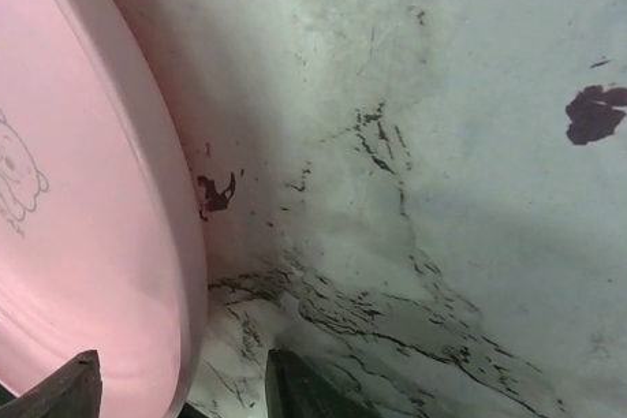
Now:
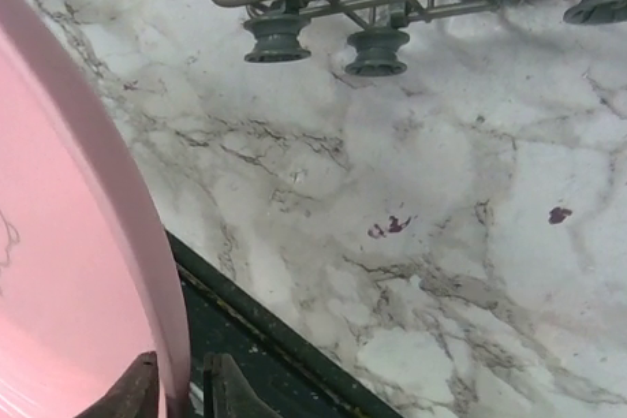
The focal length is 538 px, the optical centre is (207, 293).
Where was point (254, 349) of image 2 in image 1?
hidden
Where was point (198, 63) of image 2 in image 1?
out of view
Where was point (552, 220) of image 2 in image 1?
[579, 133]
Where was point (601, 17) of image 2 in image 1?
out of view
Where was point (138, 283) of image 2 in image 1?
moved
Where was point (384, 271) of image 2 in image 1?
[232, 286]
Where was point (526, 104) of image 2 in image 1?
out of view
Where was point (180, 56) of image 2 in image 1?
out of view
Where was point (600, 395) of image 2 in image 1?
out of view
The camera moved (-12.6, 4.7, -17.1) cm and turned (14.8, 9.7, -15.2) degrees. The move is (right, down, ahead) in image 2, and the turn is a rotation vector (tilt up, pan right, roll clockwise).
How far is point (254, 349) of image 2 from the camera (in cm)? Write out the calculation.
Match in image 1: hidden, so can't triangulate
Depth ≈ 37.9 cm
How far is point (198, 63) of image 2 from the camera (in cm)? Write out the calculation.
Match in image 1: out of view, so can't triangulate
Depth ≈ 36.0 cm
